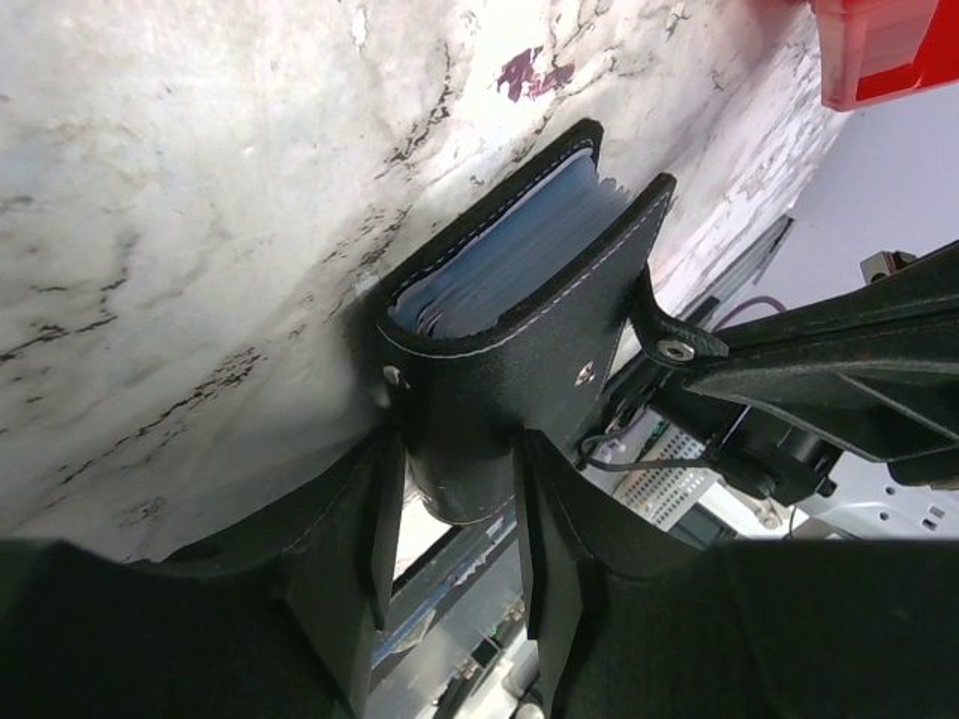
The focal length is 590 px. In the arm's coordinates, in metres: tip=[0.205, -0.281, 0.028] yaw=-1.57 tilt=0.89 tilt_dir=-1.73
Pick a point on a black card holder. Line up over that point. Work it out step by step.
Black card holder: at (534, 370)
Spot straight below the gripper: (457, 441)
Error right in the image: about 0.016 m
Error up in the image: about 0.024 m
Image right, in the arm's axes = (cos(yaw), sin(yaw)) = (cos(-1.57), sin(-1.57)) = (0.001, -1.000)
Image up, in the arm's axes = (-sin(yaw), cos(yaw)) = (1.000, 0.001)
Move = error right * image right + error up * image up = 0.016 * (0.001, -1.000) + 0.024 * (1.000, 0.001) = (0.024, -0.016) m
Goal = tip + move = (0.205, -0.281) + (0.024, -0.016) = (0.229, -0.297) m
Length of the move = sqrt(0.024^2 + (-0.016)^2) = 0.029 m
Already lined up (within 0.02 m)? 0.029 >= 0.02, so no
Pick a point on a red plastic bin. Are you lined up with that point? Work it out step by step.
Red plastic bin: at (887, 48)
Spot straight below the gripper: (457, 441)
Error right in the image: about 0.173 m
Error up in the image: about 0.038 m
Image right, in the arm's axes = (cos(yaw), sin(yaw)) = (cos(-1.57), sin(-1.57)) = (0.001, -1.000)
Image up, in the arm's axes = (-sin(yaw), cos(yaw)) = (1.000, 0.001)
Move = error right * image right + error up * image up = 0.173 * (0.001, -1.000) + 0.038 * (1.000, 0.001) = (0.038, -0.173) m
Goal = tip + move = (0.205, -0.281) + (0.038, -0.173) = (0.243, -0.454) m
Length of the move = sqrt(0.038^2 + (-0.173)^2) = 0.177 m
Lined up (within 0.02 m)? 0.177 >= 0.02, so no
